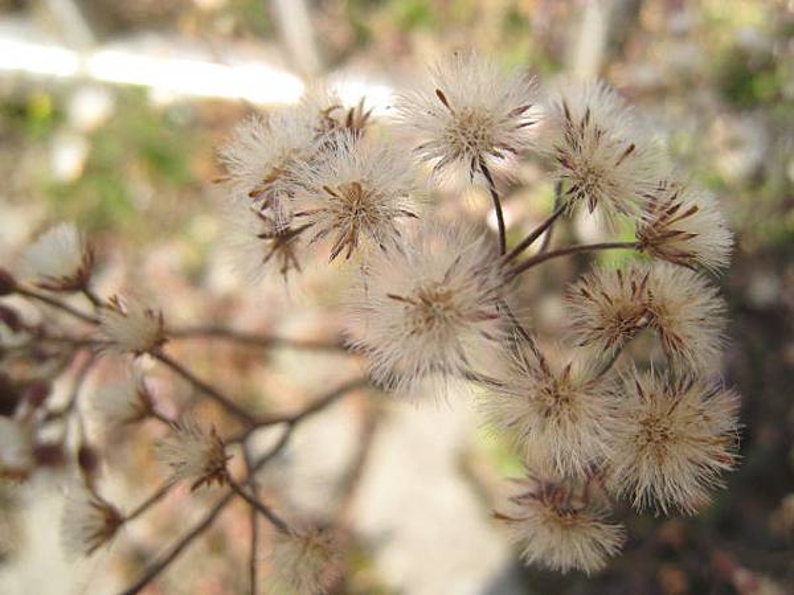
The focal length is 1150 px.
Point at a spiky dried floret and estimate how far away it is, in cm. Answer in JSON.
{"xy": [429, 308], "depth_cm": 8.9}
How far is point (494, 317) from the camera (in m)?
0.09
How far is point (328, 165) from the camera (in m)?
0.09
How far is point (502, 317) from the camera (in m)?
0.09
